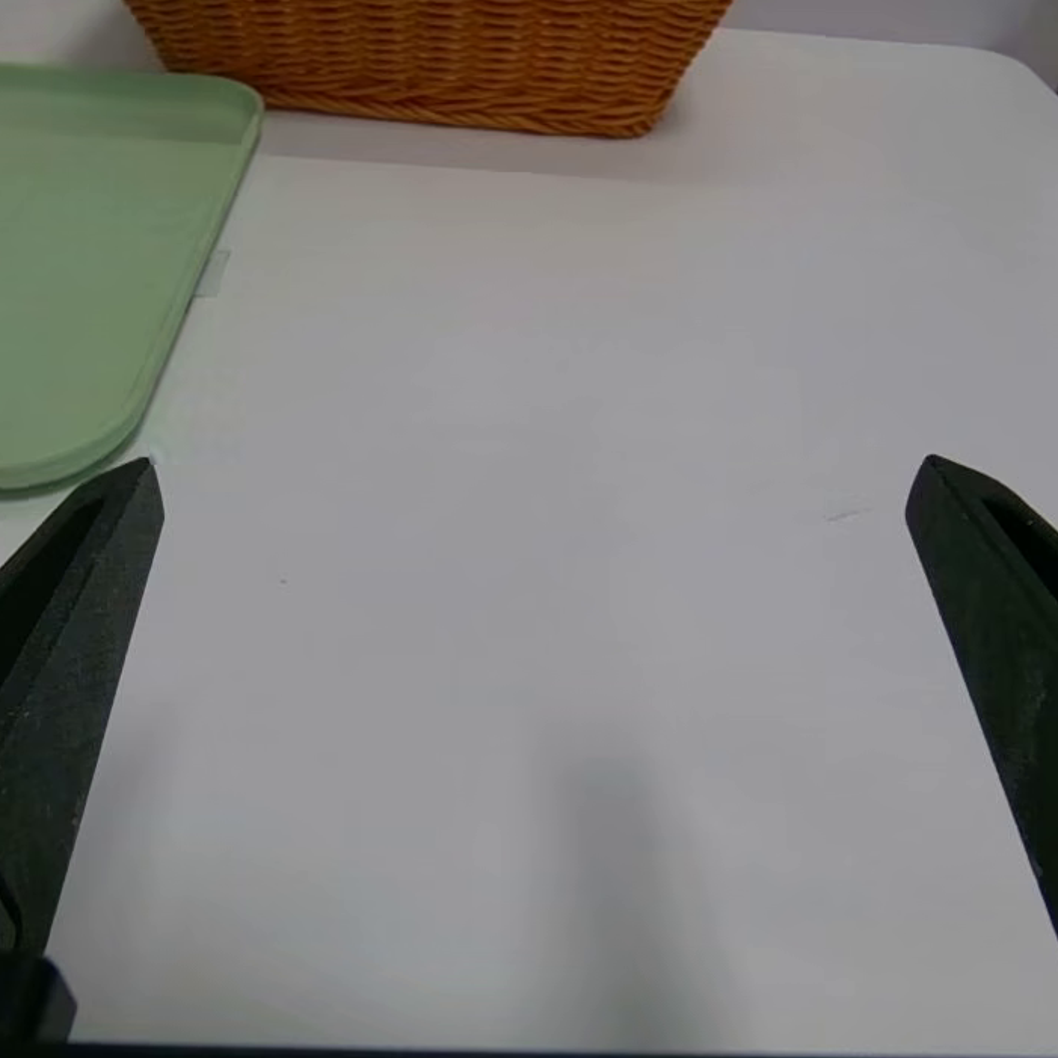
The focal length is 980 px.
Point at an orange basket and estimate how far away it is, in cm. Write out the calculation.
Location: (495, 55)
Endpoints: (162, 59), (692, 59)
Size in the image = 692 − 162 = 530 px
True size ≈ 22.9 cm
Depth = focal length × true size ÷ size in the image = 980 × 22.9 ÷ 530 = 42.3 cm
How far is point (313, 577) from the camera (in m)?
0.25
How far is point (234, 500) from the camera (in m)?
0.26
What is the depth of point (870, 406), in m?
0.31
